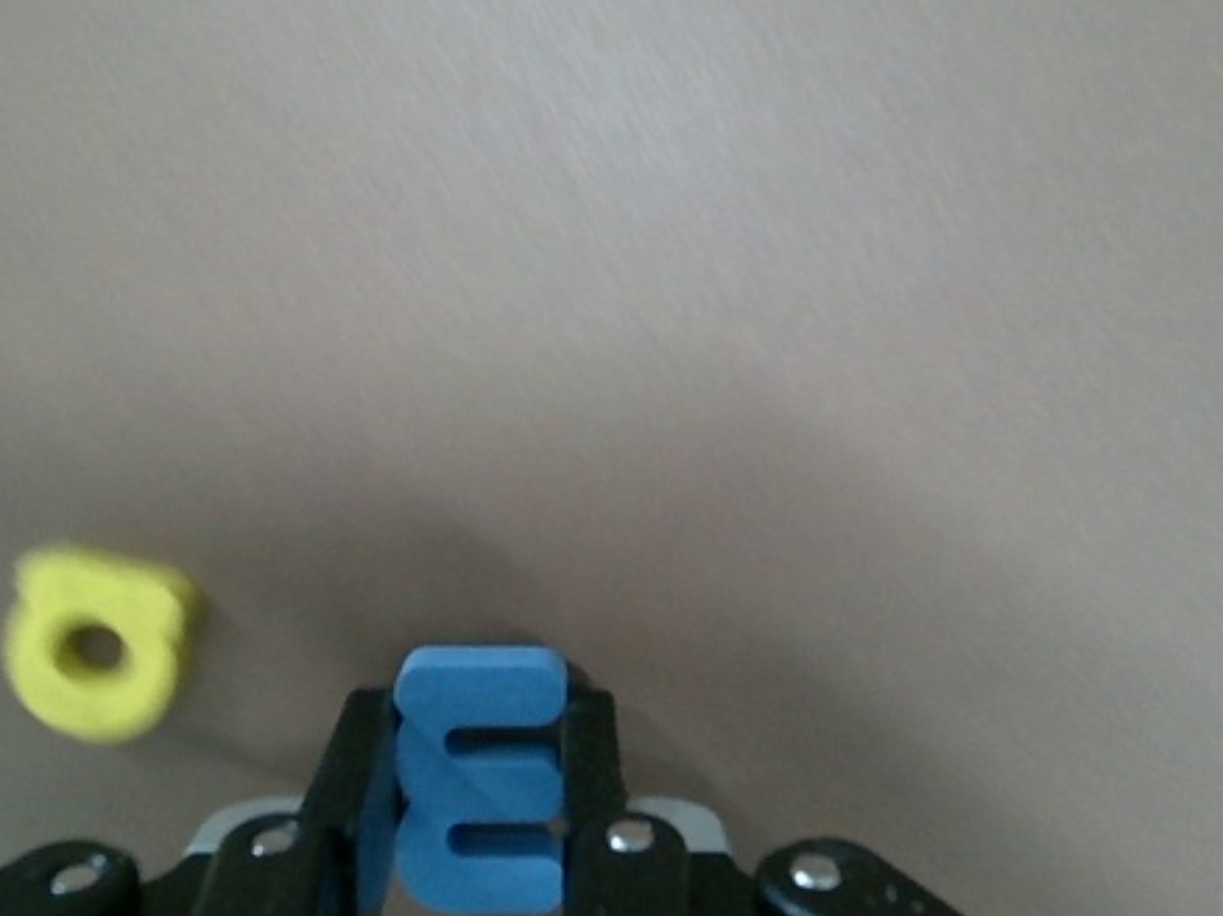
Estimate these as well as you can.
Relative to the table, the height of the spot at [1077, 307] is 0.0 cm.
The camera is 15.9 cm above the table.
